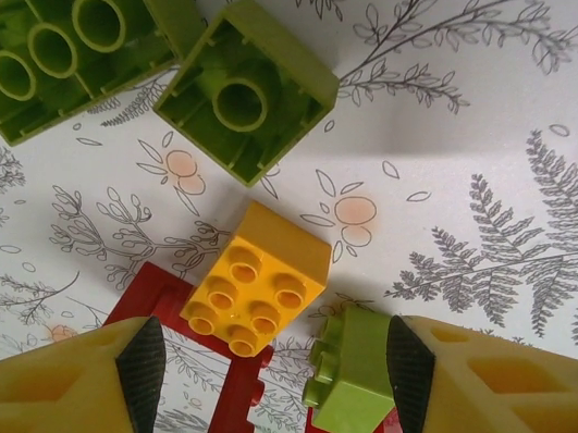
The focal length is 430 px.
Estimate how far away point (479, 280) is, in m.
0.136
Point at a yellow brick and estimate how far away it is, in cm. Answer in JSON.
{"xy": [269, 273], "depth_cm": 13.0}
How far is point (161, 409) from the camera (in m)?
0.230
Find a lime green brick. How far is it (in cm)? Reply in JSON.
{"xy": [348, 393], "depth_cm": 13.2}
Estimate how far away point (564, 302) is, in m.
0.133
